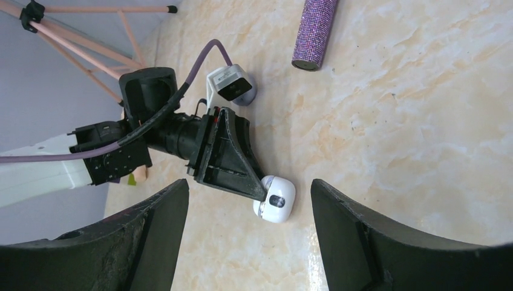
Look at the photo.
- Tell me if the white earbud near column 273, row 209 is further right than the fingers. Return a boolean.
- True
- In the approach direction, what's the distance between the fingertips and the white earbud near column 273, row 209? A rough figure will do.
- 6 cm.
